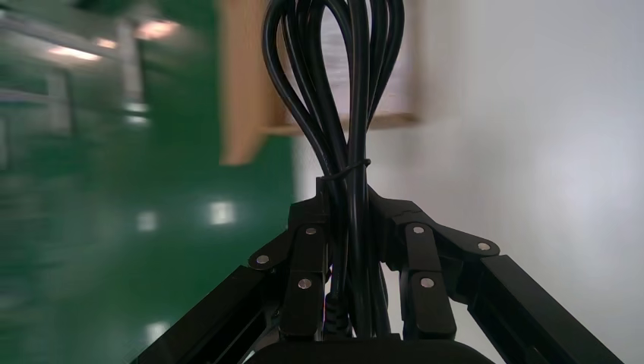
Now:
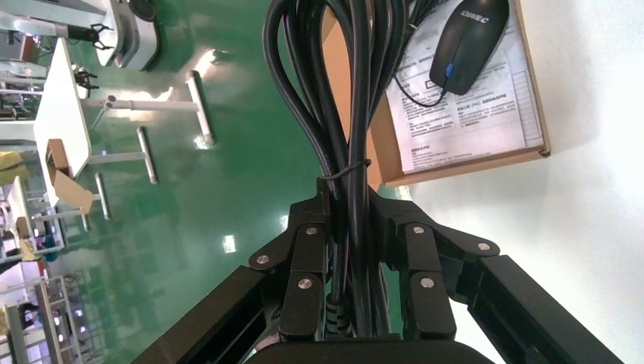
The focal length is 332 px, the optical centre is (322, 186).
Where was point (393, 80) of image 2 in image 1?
hidden
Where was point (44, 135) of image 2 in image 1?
out of view
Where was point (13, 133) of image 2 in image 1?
out of view
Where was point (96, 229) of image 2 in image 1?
out of view
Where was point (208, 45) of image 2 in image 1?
out of view
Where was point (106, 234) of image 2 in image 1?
[0, 188]
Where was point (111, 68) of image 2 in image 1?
out of view
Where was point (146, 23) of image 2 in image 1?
out of view
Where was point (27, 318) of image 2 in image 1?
out of view
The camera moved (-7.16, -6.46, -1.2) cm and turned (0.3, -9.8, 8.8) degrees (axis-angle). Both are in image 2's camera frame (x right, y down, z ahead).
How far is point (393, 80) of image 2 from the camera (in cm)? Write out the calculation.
In image 1: hidden, so can't triangulate
Depth by eye ≈ 43.8 cm
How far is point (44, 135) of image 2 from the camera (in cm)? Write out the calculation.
In image 1: out of view, so can't triangulate
Depth by eye ≈ 198.5 cm
